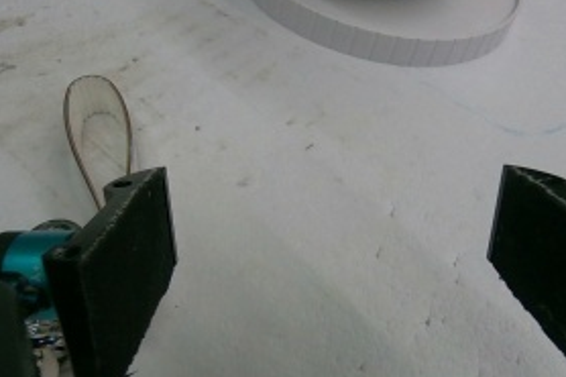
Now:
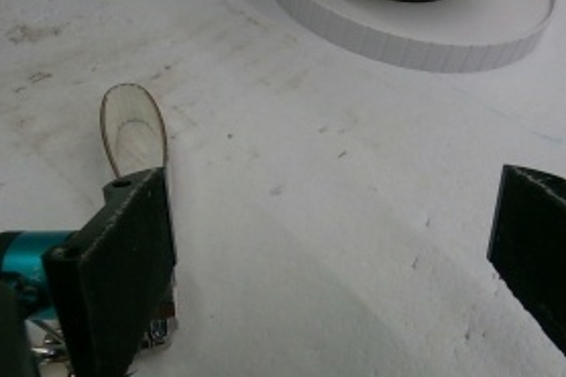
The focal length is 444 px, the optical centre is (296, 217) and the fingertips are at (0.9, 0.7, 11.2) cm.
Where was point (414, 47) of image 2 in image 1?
[382, 41]
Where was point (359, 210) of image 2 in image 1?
[325, 201]
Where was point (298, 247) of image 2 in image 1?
[263, 237]
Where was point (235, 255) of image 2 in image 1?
[200, 246]
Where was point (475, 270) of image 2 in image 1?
[437, 258]
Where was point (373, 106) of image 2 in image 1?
[341, 99]
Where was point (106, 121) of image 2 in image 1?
[70, 113]
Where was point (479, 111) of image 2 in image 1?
[445, 104]
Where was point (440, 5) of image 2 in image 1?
out of view
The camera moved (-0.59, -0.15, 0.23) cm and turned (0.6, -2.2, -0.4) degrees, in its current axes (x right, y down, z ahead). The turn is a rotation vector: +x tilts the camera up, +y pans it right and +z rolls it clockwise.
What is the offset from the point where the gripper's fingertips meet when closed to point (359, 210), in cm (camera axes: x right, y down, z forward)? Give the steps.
Match in image 1: (325, 201)
Lens distortion: small
Without the rotation = (325, 201) rotated by (-0.6, 2.2, 0.4) degrees = (342, 206)
Shift in x = 342 - 359 = -17 px
Pixels from centre = 342 - 296 = 46 px
Depth = (focal length × move right - pixels from centre × move ahead) / shift = (444 × (-0.59) - 46 × 0.23) / (-17) = (-261.96 - 10.58) / (-17) = -272.54 / (-17) = 16.0 cm
Right of the camera = (x - centre x) × depth / focal length = (359 - 296) × 16.0 / 444 = 2.3 cm
Down from the camera = (y - centre y) × depth / focal length = (210 - 217) × 16.0 / 444 = -0.3 cm
From the fingertips = (right, down, depth) - fingertips = (2.3, -0.3, 16.0) - (0.9, 0.7, 11.2) = (1.4, -1.0, 4.8) cm
Between the fingers? no
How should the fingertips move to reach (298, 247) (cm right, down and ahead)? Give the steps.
Match in image 1: (263, 237)
Lens distortion: small
Without the rotation = (263, 237) rotated by (-0.6, 2.2, 0.4) degrees = (280, 241)
Shift in x = 280 - 298 = -18 px
Pixels from centre = 280 - 296 = -16 px
Depth = (focal length × move right - pixels from centre × move ahead) / shift = (444 × (-0.59) - (-16) × 0.23) / (-18) = (-261.96 - (-3.68)) / (-18) = -258.28 / (-18) = 14.3 cm
Right of the camera = (x - centre x) × depth / focal length = (298 - 296) × 14.3 / 444 = 0.1 cm
Down from the camera = (y - centre y) × depth / focal length = (247 - 217) × 14.3 / 444 = 1.0 cm
From the fingertips = (right, down, depth) - fingertips = (0.1, 1.0, 14.3) - (0.9, 0.7, 11.2) = (-0.8, 0.3, 3.1) cm
Between the fingers? no
